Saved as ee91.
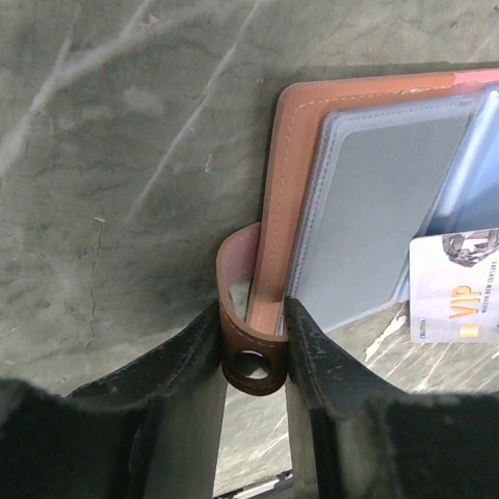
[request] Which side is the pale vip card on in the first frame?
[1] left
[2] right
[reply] [2] right
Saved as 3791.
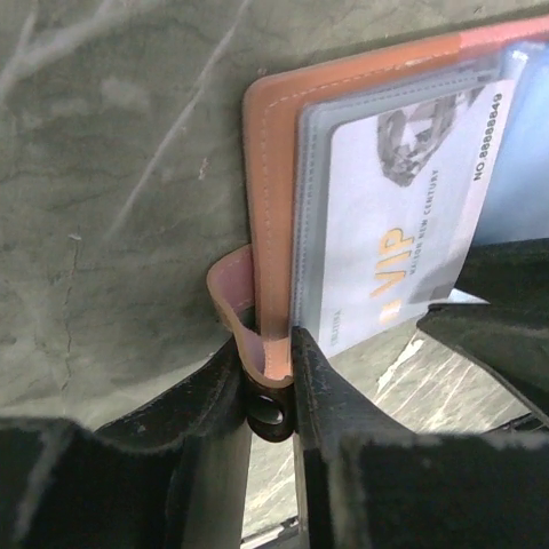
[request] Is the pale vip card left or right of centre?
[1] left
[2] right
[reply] [2] right
